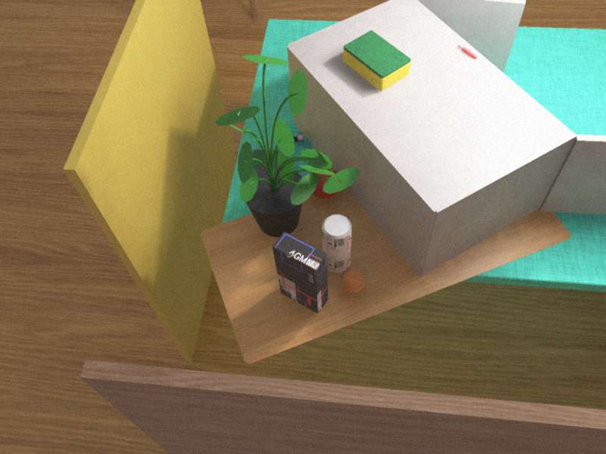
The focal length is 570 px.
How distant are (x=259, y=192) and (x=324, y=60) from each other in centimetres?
29.5

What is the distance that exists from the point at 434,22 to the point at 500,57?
235 mm

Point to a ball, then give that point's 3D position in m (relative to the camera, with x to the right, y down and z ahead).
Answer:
[353,281], at (0.094, 0.102, 1.067)

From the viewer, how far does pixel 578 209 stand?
1158 millimetres

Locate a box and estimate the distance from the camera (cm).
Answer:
[301,272], 97.1 cm

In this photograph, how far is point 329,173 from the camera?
40.34 inches

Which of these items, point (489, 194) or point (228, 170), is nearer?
point (489, 194)

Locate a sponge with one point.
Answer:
(376, 60)

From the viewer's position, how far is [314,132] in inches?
49.31

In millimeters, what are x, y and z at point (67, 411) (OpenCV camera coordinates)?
(-674, 529, 1644)

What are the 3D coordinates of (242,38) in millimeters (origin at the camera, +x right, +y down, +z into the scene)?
(-262, -822, 2495)

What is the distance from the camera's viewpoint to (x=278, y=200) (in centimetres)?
109.2

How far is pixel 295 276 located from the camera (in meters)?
1.00

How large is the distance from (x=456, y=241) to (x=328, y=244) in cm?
24.2

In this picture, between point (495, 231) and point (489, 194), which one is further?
point (495, 231)

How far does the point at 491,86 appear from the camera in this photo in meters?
1.07

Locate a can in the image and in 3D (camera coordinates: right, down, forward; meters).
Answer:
(337,242), at (0.062, 0.028, 1.024)

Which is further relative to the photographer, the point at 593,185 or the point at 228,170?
the point at 228,170

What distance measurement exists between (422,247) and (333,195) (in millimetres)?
250

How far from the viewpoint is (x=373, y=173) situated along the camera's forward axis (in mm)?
1072

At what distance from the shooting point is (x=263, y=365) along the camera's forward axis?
168.8cm
